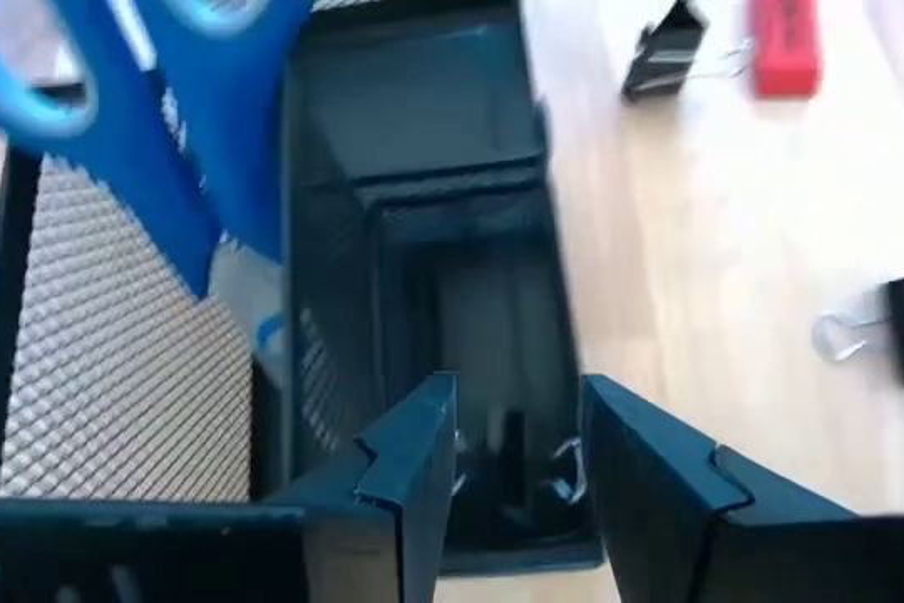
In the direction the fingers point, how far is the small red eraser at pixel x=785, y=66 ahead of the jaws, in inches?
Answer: 4.4 in
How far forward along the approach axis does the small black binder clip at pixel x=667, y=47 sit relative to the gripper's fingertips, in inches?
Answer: 3.8 in
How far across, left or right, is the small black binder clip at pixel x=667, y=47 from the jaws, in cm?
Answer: 5.6 cm to the right
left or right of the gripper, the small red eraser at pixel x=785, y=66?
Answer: Right
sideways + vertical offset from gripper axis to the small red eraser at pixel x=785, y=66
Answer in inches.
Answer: 4.1 in to the right, then 2.8 in up
